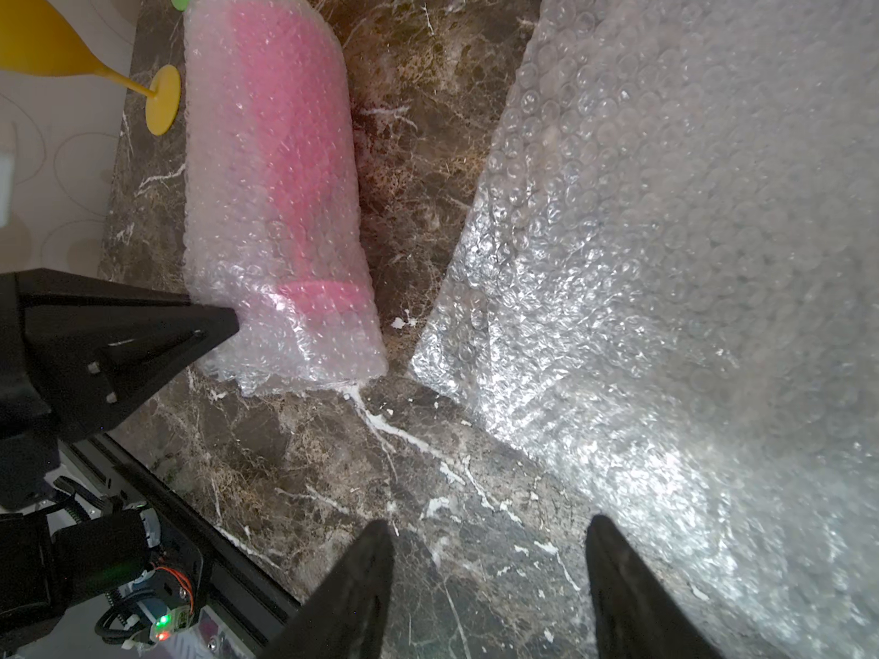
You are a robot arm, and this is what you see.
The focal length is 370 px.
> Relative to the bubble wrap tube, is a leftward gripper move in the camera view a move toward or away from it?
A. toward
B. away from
A
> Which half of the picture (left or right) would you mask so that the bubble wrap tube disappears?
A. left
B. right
A
